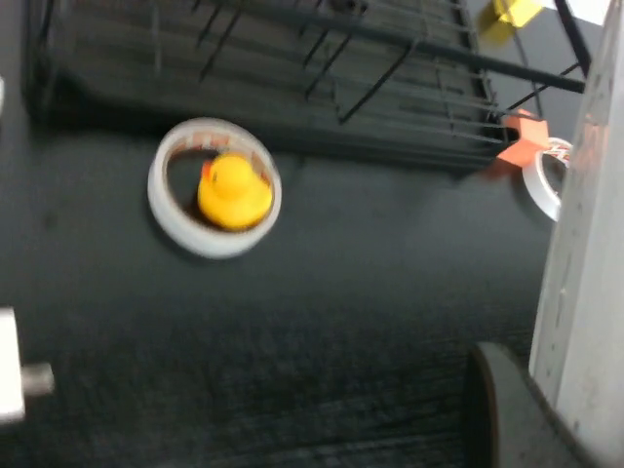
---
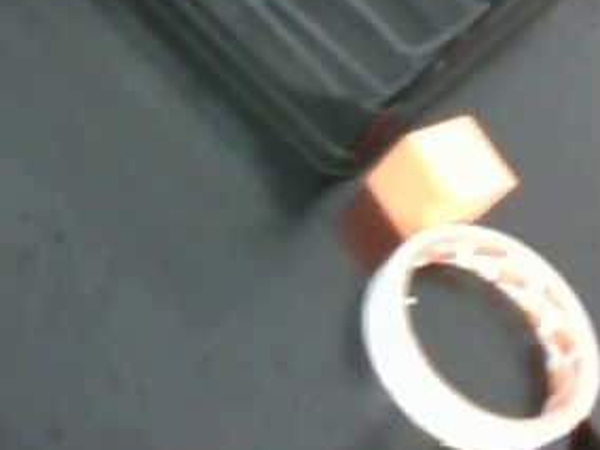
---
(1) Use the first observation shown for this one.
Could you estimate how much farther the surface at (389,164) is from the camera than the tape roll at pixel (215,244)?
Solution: approximately 0.122 m
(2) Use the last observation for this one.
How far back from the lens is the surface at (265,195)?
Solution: approximately 0.525 m
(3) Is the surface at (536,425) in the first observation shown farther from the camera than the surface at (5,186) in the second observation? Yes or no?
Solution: no
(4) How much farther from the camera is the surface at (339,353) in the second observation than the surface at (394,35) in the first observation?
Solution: 0.075 m
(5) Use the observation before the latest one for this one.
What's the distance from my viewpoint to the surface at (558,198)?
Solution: approximately 0.590 m
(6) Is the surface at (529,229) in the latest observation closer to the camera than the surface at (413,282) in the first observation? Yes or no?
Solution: no
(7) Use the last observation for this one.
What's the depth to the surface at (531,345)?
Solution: approximately 0.549 m
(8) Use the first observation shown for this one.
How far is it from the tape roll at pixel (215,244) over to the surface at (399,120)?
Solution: approximately 0.233 m
